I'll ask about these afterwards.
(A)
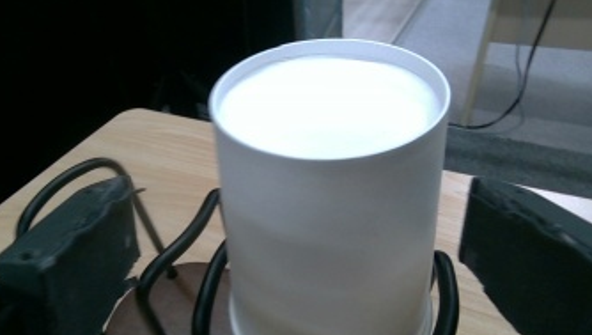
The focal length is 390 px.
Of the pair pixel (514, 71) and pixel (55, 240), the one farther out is pixel (514, 71).
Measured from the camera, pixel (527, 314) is 0.075 metres away.
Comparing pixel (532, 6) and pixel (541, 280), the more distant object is pixel (532, 6).
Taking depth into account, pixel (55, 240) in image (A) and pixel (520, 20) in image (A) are 1.434 metres apart.
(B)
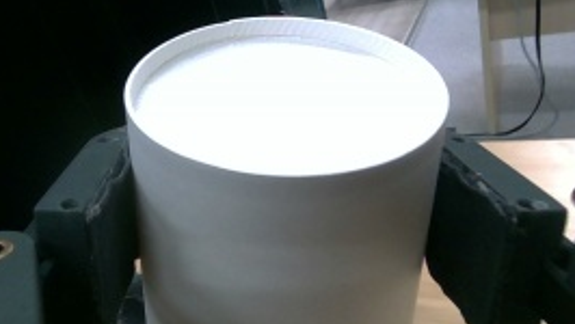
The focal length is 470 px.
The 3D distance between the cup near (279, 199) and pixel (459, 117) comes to 1.840 metres.
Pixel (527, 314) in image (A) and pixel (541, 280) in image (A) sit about 0.008 metres from each other.
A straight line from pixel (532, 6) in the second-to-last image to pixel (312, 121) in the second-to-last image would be 1.362 metres long.
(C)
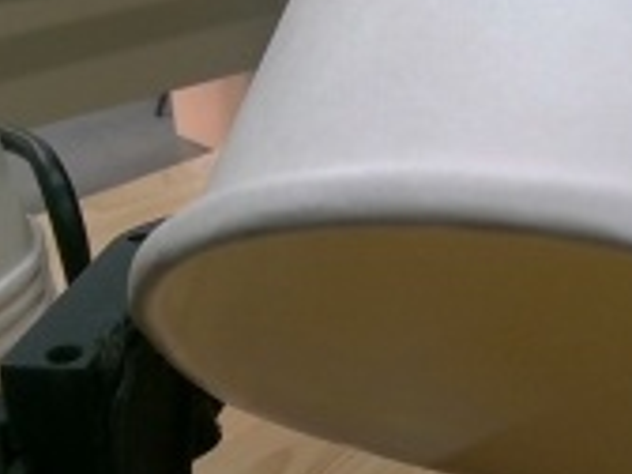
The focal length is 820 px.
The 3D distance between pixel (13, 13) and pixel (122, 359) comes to 1.580 metres.
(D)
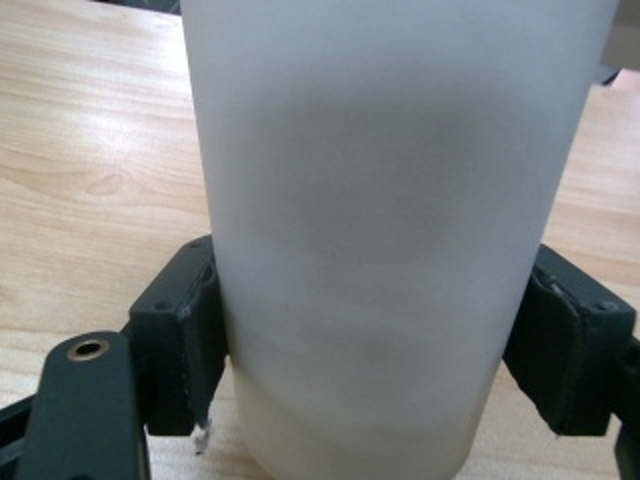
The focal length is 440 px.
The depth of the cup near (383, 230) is 0.055 metres.
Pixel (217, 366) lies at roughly 0.081 metres from the camera.
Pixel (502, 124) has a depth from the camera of 0.050 metres.
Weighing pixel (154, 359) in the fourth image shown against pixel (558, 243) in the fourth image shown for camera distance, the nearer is pixel (154, 359) in the fourth image shown.
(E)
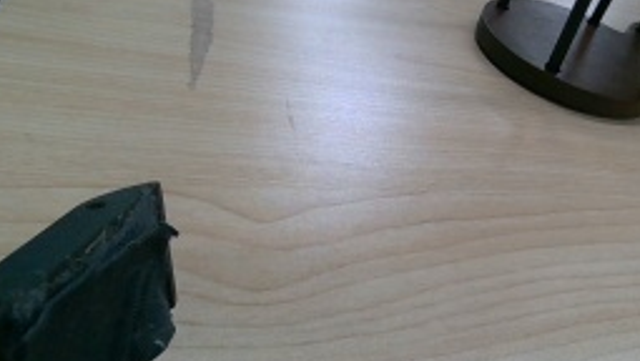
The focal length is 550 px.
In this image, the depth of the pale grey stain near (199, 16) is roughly 0.251 metres.
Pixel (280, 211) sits 0.171 metres from the camera.
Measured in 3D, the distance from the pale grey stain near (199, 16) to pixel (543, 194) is 0.167 metres.
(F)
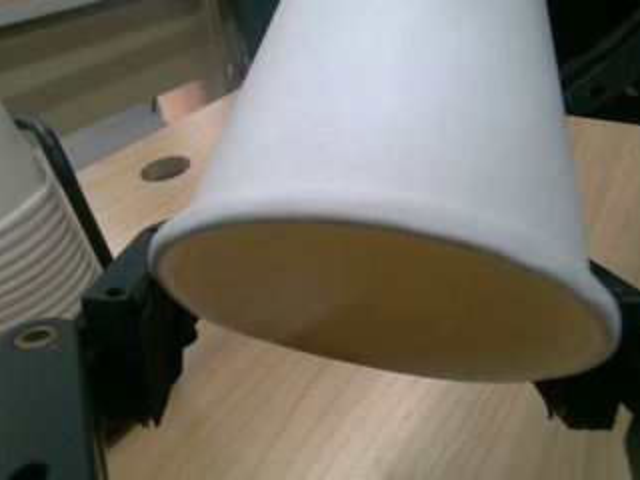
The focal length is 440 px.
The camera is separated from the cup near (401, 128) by 0.055 metres.
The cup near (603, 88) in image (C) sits 0.053 metres from the camera.
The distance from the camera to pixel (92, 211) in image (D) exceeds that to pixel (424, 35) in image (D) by 0.123 metres.
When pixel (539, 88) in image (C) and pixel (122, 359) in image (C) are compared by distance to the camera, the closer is pixel (539, 88) in image (C).
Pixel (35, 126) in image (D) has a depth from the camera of 0.201 metres.
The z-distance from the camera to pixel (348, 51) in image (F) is 0.064 metres.
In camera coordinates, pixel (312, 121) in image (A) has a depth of 0.093 metres.
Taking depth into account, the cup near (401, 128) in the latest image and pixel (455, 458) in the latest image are 0.170 metres apart.
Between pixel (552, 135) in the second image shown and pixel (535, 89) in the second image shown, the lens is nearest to pixel (552, 135) in the second image shown.
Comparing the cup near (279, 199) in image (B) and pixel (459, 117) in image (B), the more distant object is pixel (459, 117) in image (B).
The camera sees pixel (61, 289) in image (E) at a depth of 0.064 metres.
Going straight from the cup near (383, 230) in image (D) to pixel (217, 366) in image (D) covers 0.045 metres.
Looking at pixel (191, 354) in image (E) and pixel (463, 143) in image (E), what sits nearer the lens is pixel (191, 354) in image (E).
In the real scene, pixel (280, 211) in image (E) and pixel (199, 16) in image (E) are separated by 0.122 metres, point to point.
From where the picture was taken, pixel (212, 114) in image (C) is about 2.295 metres away.
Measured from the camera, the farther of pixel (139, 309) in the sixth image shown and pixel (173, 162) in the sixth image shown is pixel (173, 162) in the sixth image shown.
